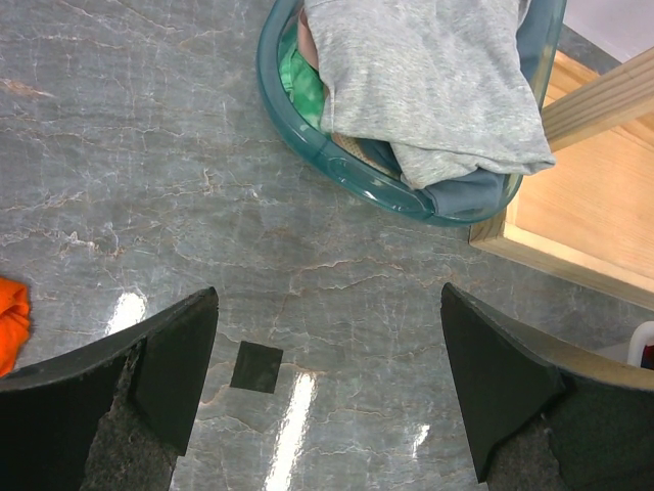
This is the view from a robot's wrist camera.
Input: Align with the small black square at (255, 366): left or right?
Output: Left
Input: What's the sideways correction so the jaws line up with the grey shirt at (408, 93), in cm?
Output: 5.8 centimeters right
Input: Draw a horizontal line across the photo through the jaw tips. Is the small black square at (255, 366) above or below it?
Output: Below
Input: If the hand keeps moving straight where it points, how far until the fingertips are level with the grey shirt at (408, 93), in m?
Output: 0.197 meters
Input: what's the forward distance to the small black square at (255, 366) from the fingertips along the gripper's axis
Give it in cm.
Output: 5.5 centimeters
